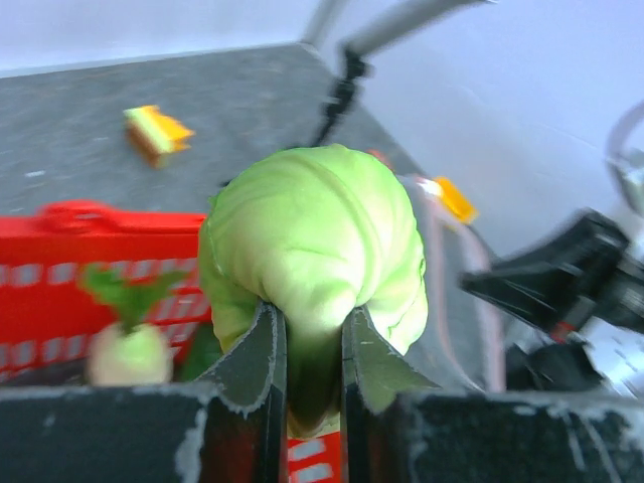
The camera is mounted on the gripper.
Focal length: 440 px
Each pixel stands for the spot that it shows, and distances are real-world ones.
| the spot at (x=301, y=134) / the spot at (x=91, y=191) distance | 0.37 metres |
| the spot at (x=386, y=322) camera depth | 0.14 metres |
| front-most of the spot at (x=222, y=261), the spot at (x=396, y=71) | the spot at (x=222, y=261) |
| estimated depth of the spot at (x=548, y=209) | 0.81 metres |
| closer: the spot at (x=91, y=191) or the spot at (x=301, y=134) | the spot at (x=91, y=191) |
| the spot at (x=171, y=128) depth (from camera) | 0.59 metres |
